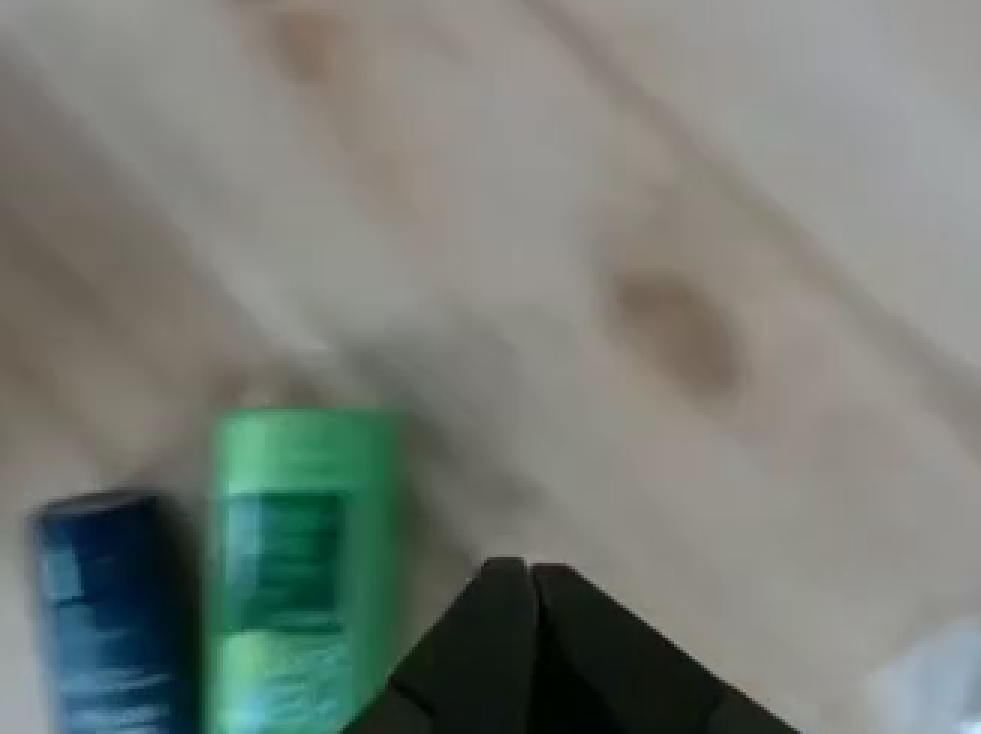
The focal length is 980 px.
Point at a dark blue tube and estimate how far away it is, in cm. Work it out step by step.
Pixel: (106, 684)
Endpoints: (46, 662), (195, 640)
Size in pixels = √((195 − 46)² + (662 − 640)²) = 151 px
Real size ≈ 3.1 cm
Distance from the camera = focal length × real size ÷ size in pixels = 980 × 3.1 ÷ 151 = 20.1 cm
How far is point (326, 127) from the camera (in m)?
0.22
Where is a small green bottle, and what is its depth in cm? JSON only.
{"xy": [296, 594], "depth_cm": 19.7}
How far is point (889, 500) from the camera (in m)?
0.20
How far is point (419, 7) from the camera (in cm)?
21.1
